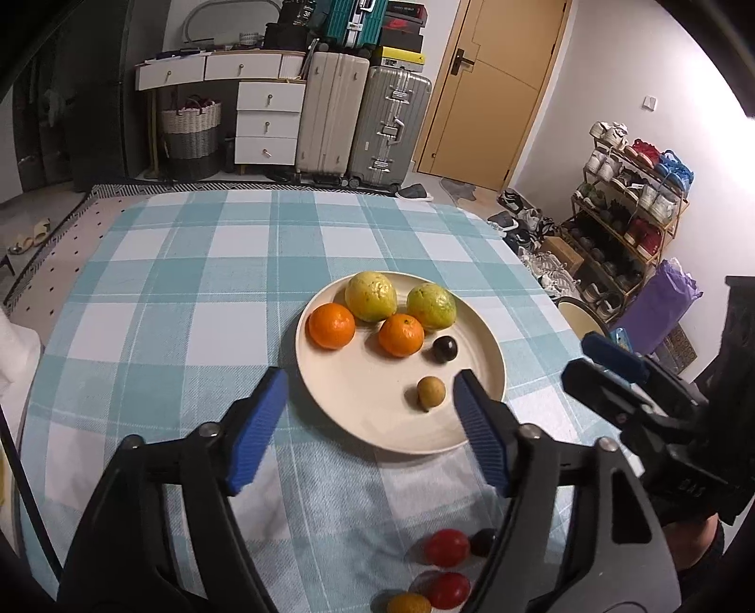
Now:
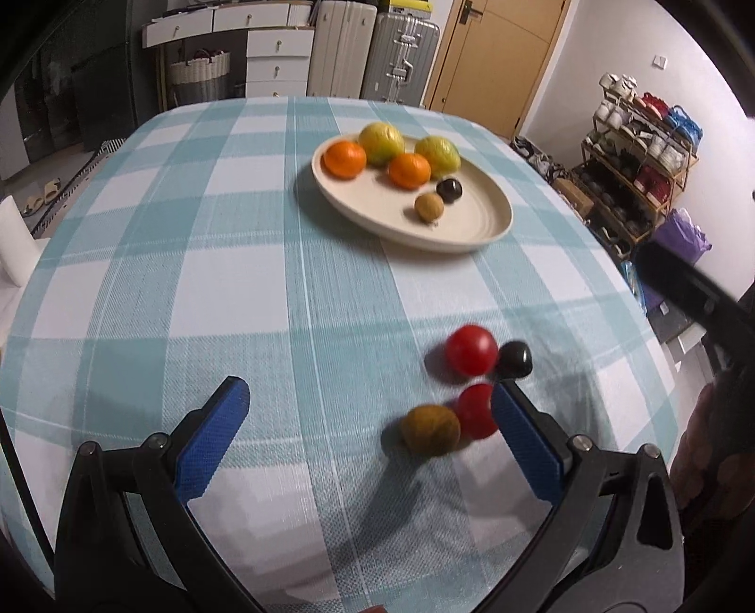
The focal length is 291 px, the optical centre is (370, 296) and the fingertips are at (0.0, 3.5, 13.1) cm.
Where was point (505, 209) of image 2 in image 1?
[498, 368]
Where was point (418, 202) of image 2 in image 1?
[418, 387]
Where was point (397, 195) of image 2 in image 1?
[388, 367]
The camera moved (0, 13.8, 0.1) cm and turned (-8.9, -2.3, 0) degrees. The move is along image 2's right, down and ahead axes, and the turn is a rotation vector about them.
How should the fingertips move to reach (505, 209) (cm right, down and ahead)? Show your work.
Same point in image 1: (498, 368)
Lens distortion: too large to triangulate
Depth by eye ≈ 30.0 cm
Right of the camera ≈ 15.5 cm
Down from the camera ≈ -10.0 cm
Offset = (right, down, depth) - fingertips = (15.5, -10.0, 30.0) - (0.0, 3.5, 13.1) = (15.5, -13.5, 16.9) cm
If I closed now, would that point be between the fingertips? no
